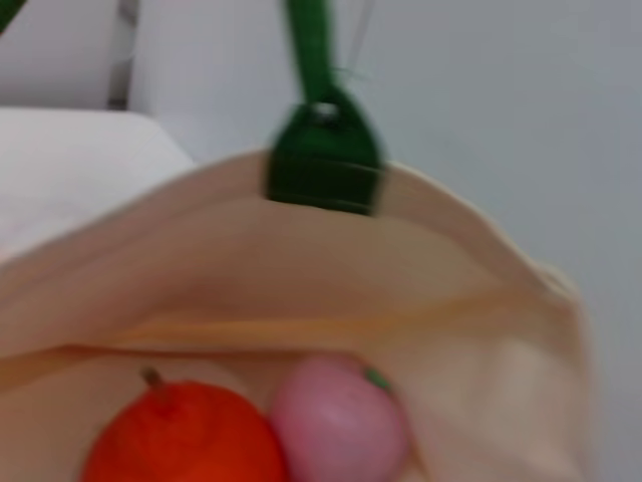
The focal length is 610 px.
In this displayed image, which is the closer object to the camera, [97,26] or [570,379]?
[570,379]

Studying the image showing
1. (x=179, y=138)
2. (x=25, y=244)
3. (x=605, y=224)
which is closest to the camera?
(x=605, y=224)

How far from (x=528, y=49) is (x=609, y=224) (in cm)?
10.0

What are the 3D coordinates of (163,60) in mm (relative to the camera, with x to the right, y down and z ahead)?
(-179, -198, 666)

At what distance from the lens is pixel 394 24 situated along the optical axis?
0.394m

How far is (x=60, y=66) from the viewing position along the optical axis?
2.239ft

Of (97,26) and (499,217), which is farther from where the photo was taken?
(97,26)

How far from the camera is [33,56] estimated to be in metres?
0.659

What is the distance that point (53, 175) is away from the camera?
0.535m

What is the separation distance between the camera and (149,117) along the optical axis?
705 mm

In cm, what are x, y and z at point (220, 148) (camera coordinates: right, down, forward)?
(-10.4, -9.1, 59.0)

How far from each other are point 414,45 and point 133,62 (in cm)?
45.6

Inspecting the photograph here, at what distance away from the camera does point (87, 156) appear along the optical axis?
0.584 meters

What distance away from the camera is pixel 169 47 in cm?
65.2

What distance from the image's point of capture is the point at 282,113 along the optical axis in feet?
1.650

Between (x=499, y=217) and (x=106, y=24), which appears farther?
(x=106, y=24)

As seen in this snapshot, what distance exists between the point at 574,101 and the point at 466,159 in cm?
7.1

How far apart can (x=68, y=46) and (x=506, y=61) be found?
0.528 metres

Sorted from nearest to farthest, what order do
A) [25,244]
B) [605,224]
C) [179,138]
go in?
[605,224] < [25,244] < [179,138]

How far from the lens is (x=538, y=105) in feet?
1.046

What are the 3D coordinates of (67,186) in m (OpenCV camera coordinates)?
(-0.224, -0.048, 0.526)

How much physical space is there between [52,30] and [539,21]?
1.775 feet

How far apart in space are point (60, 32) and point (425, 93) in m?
0.471
